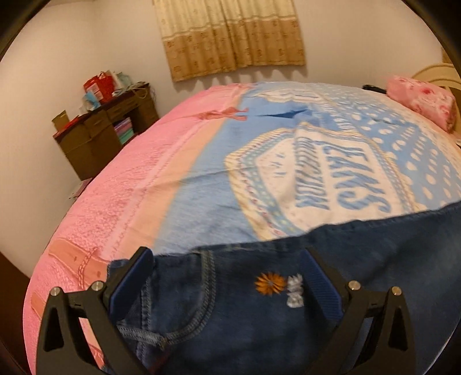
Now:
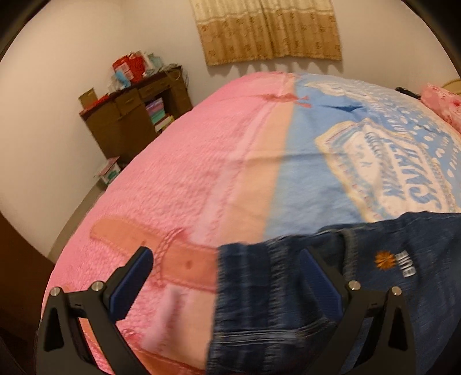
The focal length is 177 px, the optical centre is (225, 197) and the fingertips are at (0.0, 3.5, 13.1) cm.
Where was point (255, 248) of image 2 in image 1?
[131, 263]
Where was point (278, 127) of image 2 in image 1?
[194, 149]
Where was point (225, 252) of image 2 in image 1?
[111, 265]
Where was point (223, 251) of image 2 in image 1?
[110, 264]
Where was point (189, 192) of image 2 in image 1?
[104, 219]
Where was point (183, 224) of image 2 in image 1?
[98, 244]
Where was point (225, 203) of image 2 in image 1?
[127, 226]
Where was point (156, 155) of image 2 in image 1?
[94, 185]
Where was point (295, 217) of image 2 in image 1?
[179, 237]
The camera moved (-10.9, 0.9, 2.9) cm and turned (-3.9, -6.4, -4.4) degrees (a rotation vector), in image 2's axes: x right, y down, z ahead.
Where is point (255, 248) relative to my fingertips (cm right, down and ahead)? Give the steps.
Same point in image 1: (131, 263)
Lens distortion: too large to triangulate
Depth ≈ 14.0 cm
Right of the camera ≈ 2.5 cm
Down from the camera ≈ 4.2 cm
Offset = (right, down, depth) - fingertips = (2.5, 4.2, 14.0) - (0.0, 3.5, 13.1) = (2.5, 0.7, 0.9) cm
Is that point where the fingertips would close? maybe
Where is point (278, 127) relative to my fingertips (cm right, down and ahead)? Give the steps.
Same point in image 1: (194, 149)
Lens distortion: too large to triangulate
Depth ≈ 28.8 cm
Right of the camera ≈ 9.5 cm
Down from the camera ≈ -12.4 cm
Offset = (right, down, depth) - fingertips = (9.5, -12.4, 28.8) - (0.0, 3.5, 13.1) = (9.5, -15.9, 15.7) cm
Is that point where the fingertips would close? no
